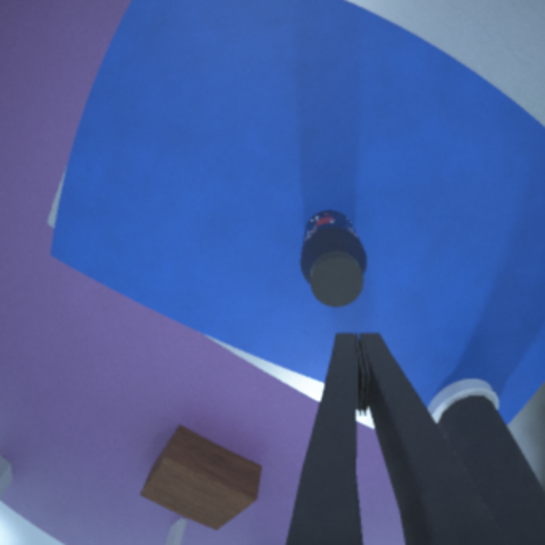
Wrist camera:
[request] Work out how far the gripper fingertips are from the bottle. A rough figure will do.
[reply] about 6 cm
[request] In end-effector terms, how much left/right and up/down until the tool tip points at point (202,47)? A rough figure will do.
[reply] left: 12 cm, then up: 19 cm
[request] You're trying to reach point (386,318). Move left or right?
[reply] right
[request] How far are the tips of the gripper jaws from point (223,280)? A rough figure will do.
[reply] about 21 cm
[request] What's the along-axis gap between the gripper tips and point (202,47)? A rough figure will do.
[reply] about 17 cm
